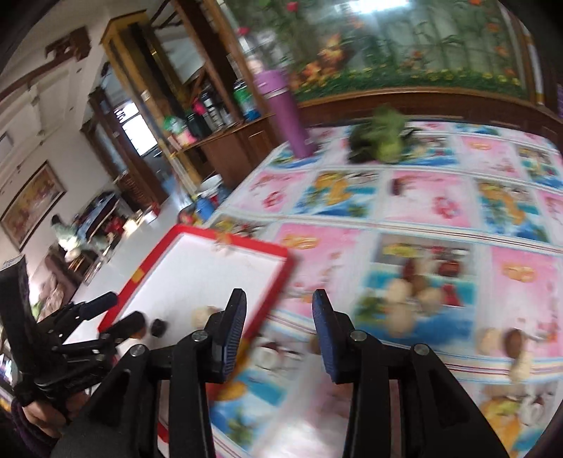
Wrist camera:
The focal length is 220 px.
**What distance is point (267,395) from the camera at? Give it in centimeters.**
It's about 16.0 centimeters away.

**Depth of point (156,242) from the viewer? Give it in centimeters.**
Point (156,242) sits about 230.9 centimeters away.

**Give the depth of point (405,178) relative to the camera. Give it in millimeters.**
It's 295 millimeters away.

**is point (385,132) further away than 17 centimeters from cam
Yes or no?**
yes

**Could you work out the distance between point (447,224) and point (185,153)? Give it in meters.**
They're about 2.131 meters apart.

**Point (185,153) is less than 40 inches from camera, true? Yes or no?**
no

